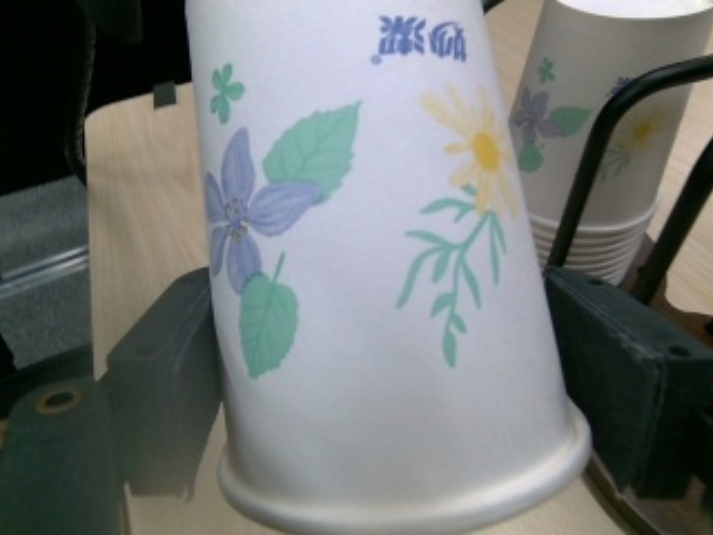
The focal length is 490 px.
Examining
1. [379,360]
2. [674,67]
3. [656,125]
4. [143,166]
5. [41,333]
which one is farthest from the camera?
[41,333]

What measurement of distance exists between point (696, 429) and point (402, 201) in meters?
0.047

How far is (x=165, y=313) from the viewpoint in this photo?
0.230 ft

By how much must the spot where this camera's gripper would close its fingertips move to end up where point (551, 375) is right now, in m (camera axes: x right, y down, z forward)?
(0.020, 0.008, -0.050)

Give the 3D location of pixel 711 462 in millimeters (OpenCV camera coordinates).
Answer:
(44, 24, 61)

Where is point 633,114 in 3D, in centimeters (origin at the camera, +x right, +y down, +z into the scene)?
(9.4, -5.2, 16.6)

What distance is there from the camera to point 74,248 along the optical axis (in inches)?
50.05

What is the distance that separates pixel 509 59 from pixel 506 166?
1.379ft

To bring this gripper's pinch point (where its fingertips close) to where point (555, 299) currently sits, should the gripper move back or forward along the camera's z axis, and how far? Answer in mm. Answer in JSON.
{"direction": "back", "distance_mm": 30}

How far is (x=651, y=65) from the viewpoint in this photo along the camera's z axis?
0.156m

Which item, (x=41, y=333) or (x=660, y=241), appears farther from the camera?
(x=41, y=333)

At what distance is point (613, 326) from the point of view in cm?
6.8

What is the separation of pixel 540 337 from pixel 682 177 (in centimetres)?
30.4

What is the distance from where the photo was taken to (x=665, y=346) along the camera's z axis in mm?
62

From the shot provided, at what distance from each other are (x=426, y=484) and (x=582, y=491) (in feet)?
0.528

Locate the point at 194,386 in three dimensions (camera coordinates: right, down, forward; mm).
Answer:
(-22, 16, 65)

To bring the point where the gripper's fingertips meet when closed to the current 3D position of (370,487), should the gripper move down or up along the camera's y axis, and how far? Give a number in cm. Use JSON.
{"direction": "down", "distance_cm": 1.8}

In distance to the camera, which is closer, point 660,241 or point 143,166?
point 660,241

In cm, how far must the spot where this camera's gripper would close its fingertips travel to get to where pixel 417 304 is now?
5.8

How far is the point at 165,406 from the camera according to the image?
60mm

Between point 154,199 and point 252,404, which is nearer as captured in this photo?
point 252,404

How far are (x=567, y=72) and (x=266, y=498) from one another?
16.5cm

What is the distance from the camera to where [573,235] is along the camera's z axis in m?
0.179

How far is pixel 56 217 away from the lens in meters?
1.372

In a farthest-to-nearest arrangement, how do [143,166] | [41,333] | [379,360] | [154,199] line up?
1. [41,333]
2. [143,166]
3. [154,199]
4. [379,360]

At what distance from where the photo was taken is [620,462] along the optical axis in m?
0.067

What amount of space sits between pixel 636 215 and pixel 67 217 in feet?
4.950
